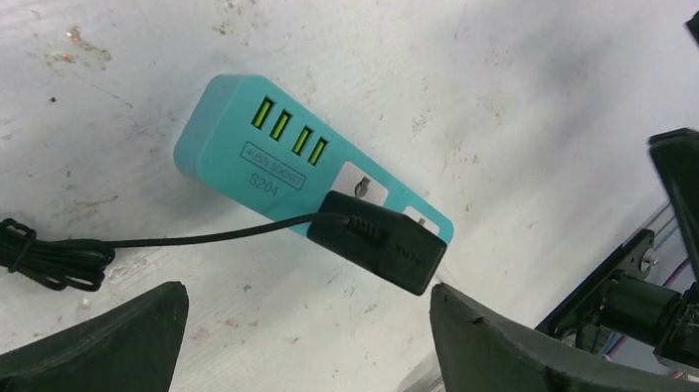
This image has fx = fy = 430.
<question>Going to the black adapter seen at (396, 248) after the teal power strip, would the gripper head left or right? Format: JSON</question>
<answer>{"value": "right"}</answer>
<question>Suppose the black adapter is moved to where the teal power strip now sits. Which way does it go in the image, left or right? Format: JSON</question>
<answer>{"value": "left"}</answer>
